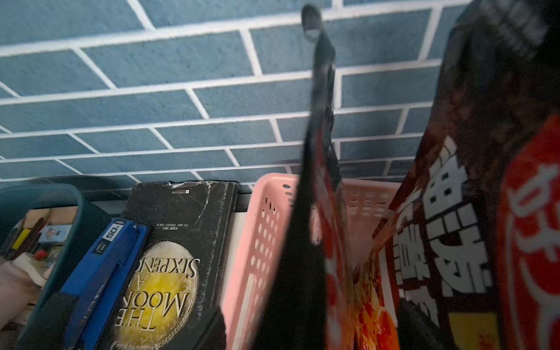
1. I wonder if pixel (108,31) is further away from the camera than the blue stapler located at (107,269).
No
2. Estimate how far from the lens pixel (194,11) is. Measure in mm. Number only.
161
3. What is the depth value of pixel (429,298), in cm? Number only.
11.1
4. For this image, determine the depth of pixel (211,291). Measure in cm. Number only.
28.2
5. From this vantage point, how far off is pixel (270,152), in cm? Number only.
28.4
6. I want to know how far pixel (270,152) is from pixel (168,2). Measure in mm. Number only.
158
